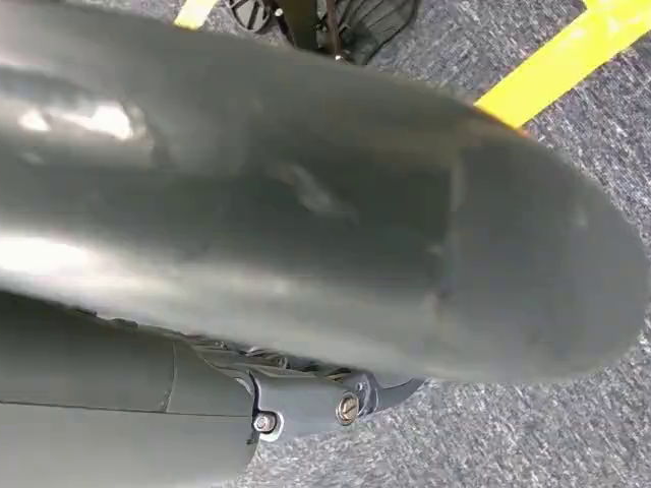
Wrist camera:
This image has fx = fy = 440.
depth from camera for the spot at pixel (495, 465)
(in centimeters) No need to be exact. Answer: About 65 cm.
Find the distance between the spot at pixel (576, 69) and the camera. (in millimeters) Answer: About 545 mm.
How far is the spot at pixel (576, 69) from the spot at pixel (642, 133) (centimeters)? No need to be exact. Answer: About 11 cm.
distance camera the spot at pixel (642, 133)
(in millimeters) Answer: About 520 mm.
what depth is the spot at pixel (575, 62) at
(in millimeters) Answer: About 545 mm.
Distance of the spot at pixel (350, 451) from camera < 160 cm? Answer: Yes.
